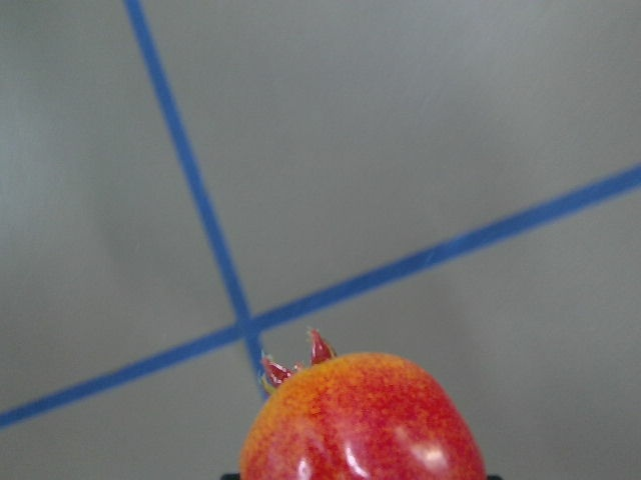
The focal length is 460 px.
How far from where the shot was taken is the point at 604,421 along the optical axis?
242mm

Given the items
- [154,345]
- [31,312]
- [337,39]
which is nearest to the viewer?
[337,39]

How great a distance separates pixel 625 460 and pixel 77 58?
0.41m

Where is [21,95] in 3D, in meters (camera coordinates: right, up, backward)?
(-0.210, 0.101, -0.323)

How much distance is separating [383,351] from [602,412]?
0.388 ft

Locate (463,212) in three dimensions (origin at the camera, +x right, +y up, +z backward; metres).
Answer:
(0.080, 0.014, -0.259)

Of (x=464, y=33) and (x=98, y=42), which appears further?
(x=98, y=42)

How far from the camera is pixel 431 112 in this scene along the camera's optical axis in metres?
0.26

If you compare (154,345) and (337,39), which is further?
(154,345)

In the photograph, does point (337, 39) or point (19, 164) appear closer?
point (337, 39)

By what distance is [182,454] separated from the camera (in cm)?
29.4

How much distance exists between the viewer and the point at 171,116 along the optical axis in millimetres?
298

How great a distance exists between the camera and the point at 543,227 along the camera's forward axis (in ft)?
0.82

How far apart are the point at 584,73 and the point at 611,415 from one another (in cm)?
18.2

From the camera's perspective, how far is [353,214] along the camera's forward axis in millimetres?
272

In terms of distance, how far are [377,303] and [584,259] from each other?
113mm

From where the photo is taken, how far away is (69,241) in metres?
0.31

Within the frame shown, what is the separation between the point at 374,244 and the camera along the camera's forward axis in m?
0.27

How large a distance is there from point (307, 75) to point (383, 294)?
5.47 inches

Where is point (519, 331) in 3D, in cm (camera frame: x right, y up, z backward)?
(10.8, -5.1, -25.2)

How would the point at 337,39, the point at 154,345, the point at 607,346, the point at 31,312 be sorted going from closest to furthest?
1. the point at 607,346
2. the point at 337,39
3. the point at 154,345
4. the point at 31,312

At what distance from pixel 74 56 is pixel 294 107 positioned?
16.2 centimetres

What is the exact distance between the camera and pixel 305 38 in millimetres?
279
